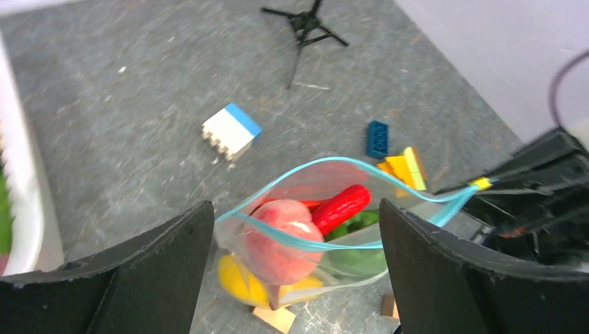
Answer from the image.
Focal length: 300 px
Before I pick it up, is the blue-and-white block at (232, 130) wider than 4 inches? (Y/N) N
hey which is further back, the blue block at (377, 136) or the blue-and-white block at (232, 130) blue block
